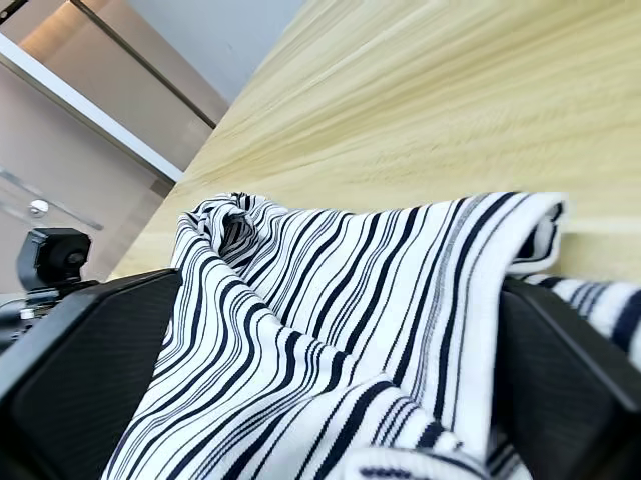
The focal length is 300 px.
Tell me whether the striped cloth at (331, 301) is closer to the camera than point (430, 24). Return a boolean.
True
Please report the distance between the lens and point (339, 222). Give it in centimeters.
15.9 centimeters
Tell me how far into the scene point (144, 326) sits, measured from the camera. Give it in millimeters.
80 millimeters
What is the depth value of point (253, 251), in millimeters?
222 millimeters
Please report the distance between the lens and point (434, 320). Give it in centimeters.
9.0 centimeters
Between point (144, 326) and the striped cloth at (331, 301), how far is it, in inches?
2.8 inches
